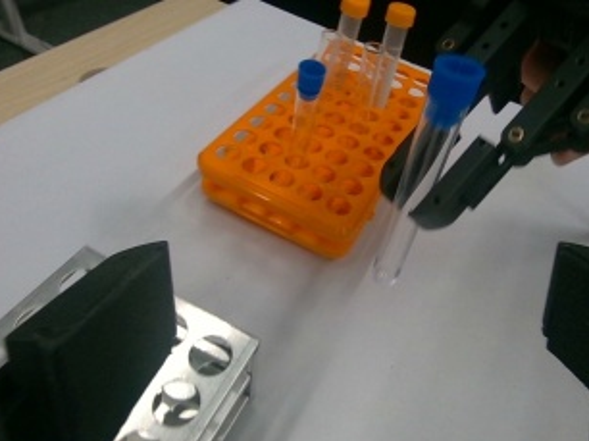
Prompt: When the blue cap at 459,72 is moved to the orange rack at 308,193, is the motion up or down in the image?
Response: down

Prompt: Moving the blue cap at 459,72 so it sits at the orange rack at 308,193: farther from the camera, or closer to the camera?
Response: farther

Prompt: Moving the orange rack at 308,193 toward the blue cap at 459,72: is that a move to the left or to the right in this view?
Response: right

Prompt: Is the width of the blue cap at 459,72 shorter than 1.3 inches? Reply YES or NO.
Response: YES

